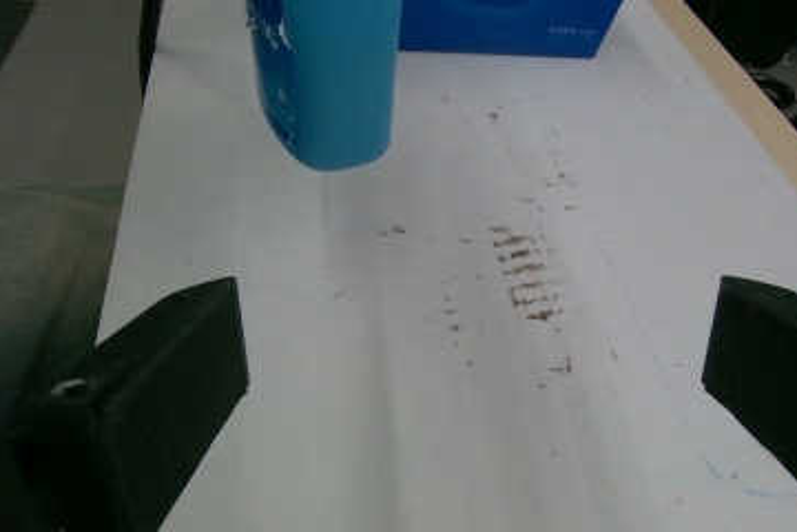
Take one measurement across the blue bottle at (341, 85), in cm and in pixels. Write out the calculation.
Physical size ≈ 5.3 cm
Edge pixels: (257, 85), (392, 85)
Apparent size = 392 - 257 = 135 px
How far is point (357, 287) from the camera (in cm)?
28.0
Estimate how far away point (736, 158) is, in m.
0.407
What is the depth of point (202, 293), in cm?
8.5
